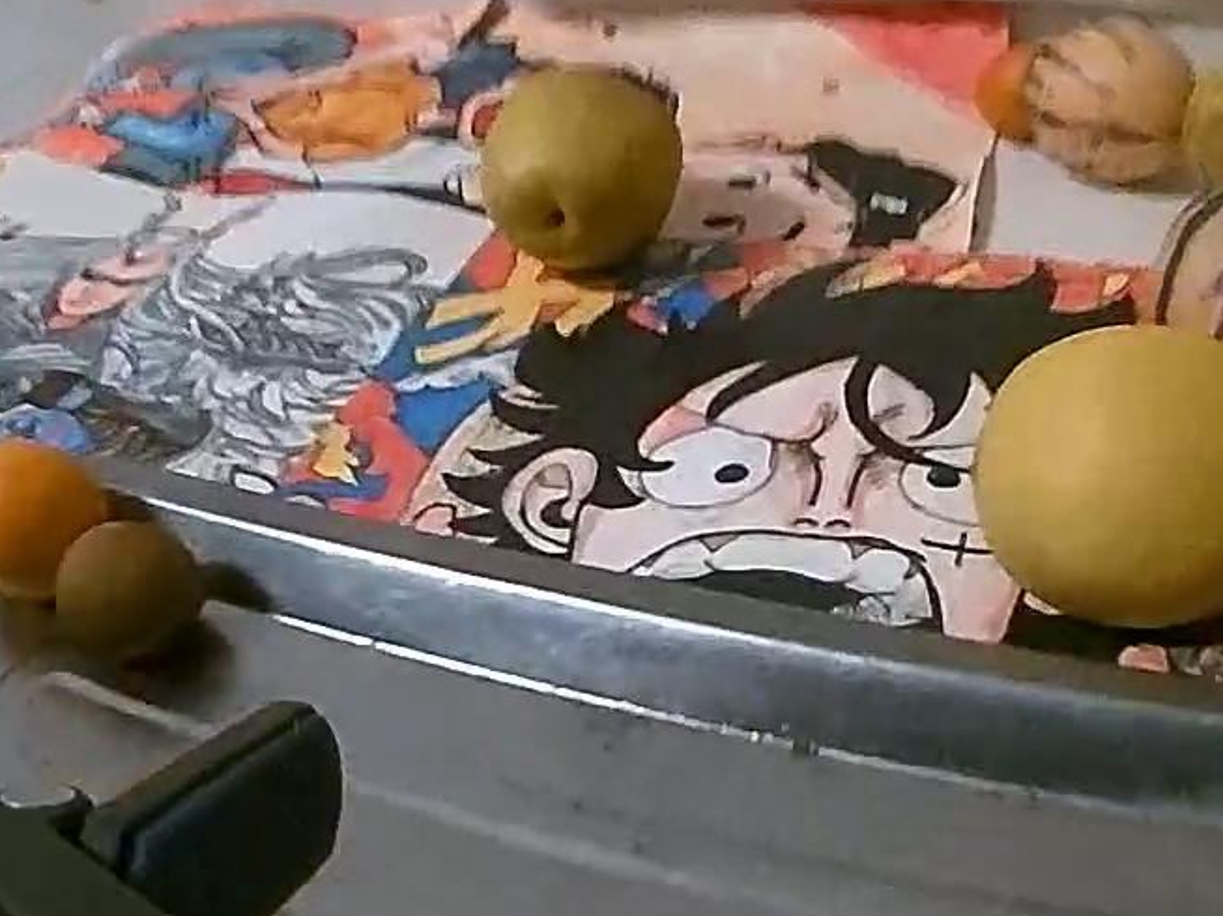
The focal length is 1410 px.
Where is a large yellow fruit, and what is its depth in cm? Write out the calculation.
Pixel: (1143, 477)
Endpoints: (1094, 621), (1190, 332)
Size in pixels = √((1190 - 1094)² + (621 - 332)²) = 305 px
True size ≈ 5.5 cm
Depth = focal length · true size / size in pixels = 1410 · 5.5 / 305 = 25.4 cm
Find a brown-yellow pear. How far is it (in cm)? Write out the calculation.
Pixel: (582, 148)
Endpoints: (537, 259), (625, 73)
Size in pixels = √((625 - 537)² + (259 - 73)²) = 206 px
True size ≈ 5.5 cm
Depth = focal length · true size / size in pixels = 1410 · 5.5 / 206 = 37.6 cm
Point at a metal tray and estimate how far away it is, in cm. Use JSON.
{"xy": [655, 840], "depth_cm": 21.5}
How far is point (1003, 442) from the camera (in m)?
0.253
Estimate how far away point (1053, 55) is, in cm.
41.2
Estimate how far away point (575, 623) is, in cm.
24.6
